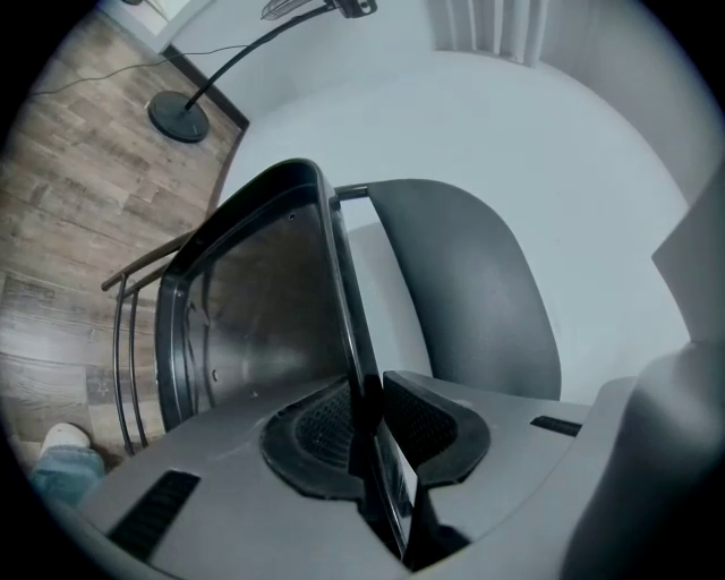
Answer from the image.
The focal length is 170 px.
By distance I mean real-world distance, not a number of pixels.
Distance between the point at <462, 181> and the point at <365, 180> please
20.9 centimetres.
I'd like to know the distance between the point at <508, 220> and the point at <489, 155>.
18.2 centimetres.
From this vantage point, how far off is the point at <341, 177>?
37.4 centimetres.
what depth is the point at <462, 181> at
28.6 centimetres.
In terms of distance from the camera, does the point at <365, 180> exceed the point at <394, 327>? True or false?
True.
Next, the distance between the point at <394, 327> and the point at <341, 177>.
36.8 centimetres.
